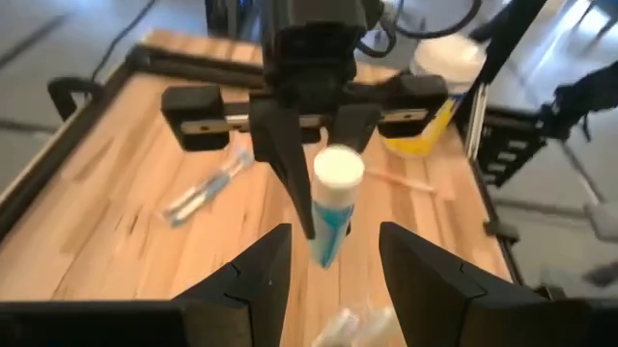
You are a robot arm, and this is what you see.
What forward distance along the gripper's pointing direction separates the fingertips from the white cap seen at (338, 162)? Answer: 36 millimeters in the pointing direction.
